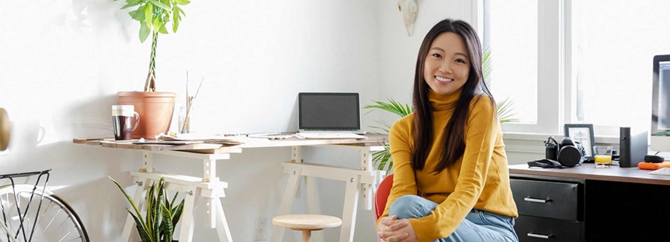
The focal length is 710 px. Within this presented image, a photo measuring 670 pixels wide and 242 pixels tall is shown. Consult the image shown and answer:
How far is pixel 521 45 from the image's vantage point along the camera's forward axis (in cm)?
342

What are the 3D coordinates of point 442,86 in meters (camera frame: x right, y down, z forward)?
(0.31, -0.10, 2.10)

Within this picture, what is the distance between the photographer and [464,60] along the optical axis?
82.0 inches

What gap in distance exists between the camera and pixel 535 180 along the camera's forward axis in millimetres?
2582

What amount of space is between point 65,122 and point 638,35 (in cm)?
240

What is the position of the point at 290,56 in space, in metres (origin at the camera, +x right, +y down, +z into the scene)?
(-0.23, -0.33, 3.70)

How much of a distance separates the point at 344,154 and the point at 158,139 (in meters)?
1.37

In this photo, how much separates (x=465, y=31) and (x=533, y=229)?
2.93ft

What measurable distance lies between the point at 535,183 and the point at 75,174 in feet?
6.02

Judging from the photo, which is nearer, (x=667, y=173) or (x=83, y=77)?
(x=667, y=173)

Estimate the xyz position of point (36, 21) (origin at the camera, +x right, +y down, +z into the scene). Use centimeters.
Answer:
(-118, -39, 281)

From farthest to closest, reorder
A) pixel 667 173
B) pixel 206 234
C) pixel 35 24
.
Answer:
pixel 206 234 → pixel 35 24 → pixel 667 173

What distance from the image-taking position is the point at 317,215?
10.7 feet

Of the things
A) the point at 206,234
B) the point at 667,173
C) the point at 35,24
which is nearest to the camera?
the point at 667,173

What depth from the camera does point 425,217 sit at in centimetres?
188

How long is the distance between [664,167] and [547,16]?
102 centimetres

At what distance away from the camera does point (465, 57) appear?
2084 mm

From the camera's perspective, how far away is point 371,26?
405cm

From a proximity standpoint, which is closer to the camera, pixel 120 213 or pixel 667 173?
pixel 667 173

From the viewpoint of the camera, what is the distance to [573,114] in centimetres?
321

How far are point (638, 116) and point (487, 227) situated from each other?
1367 millimetres

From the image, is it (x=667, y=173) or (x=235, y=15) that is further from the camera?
(x=235, y=15)

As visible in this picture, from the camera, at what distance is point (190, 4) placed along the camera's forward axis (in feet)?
10.8
